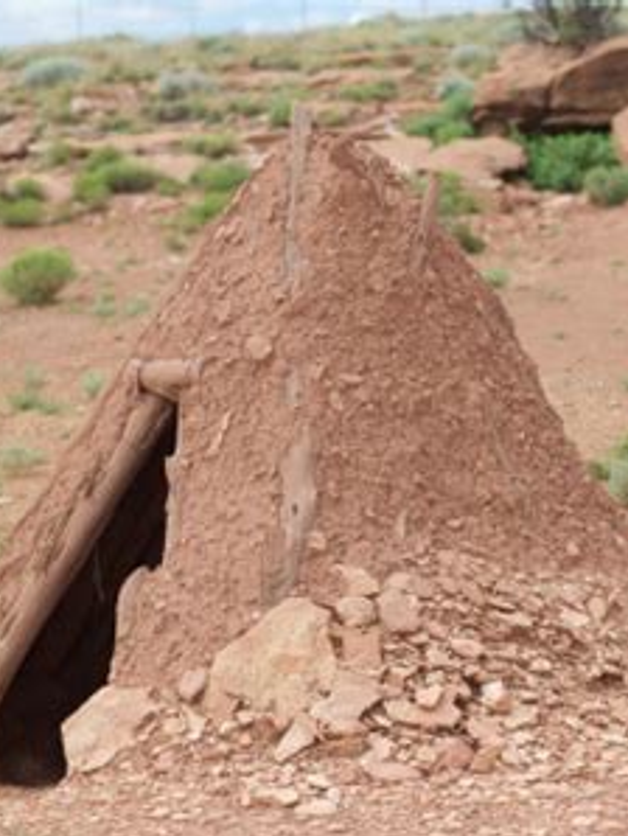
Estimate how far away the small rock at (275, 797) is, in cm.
485.9
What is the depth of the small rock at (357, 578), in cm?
539.5
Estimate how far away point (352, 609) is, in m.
5.316
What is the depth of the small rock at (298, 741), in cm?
504.3
